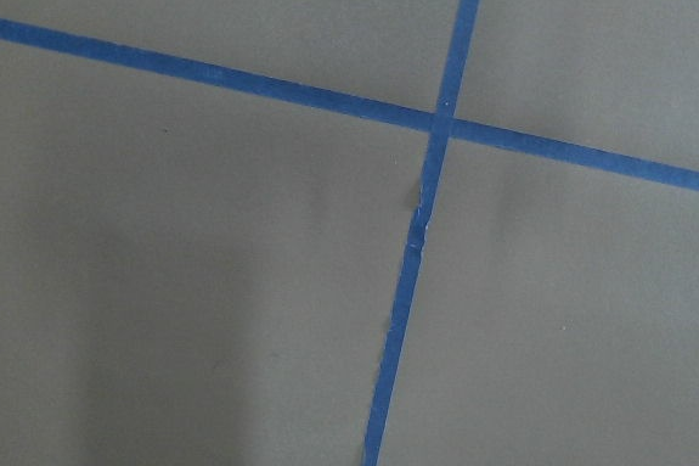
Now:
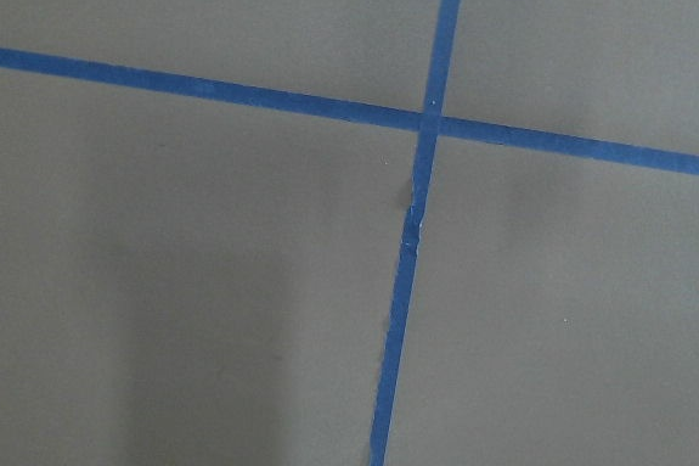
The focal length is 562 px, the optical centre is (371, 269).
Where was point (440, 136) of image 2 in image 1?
[451, 138]
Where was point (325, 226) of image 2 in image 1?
[330, 223]
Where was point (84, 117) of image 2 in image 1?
[83, 96]
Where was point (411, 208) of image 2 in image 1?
[418, 209]
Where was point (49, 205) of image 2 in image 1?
[42, 186]
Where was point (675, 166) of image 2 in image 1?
[679, 181]
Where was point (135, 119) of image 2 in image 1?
[138, 102]
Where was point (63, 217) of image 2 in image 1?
[57, 200]
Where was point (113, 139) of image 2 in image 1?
[114, 121]
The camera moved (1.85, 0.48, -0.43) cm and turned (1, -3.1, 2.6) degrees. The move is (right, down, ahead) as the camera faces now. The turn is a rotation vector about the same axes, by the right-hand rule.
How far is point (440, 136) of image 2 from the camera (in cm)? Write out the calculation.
Same point in image 1: (451, 138)
Lens distortion: small
With the camera's turn undone = (451, 138) rotated by (-1, 3.1, -2.6) degrees = (476, 143)
Disparity in x = 476 - 440 = 36 px
Pixels from centre = 476 - 371 = 105 px
Depth = (focal length * move right - pixels from centre * move ahead) / disparity = (562 * 1.85 - 105 * (-0.43)) / 36 = (1039.7 - (-45.15)) / 36 = 1084.85 / 36 = 30.1 cm
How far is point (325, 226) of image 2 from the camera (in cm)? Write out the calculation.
Same point in image 1: (330, 223)
Lens distortion: small
With the camera's turn undone = (330, 223) rotated by (-1, 3.1, -2.6) degrees = (359, 234)
Disparity in x = 359 - 325 = 34 px
Pixels from centre = 359 - 371 = -12 px
Depth = (focal length * move right - pixels from centre * move ahead) / disparity = (562 * 1.85 - (-12) * (-0.43)) / 34 = (1039.7 - 5.16) / 34 = 1034.54 / 34 = 30.4 cm
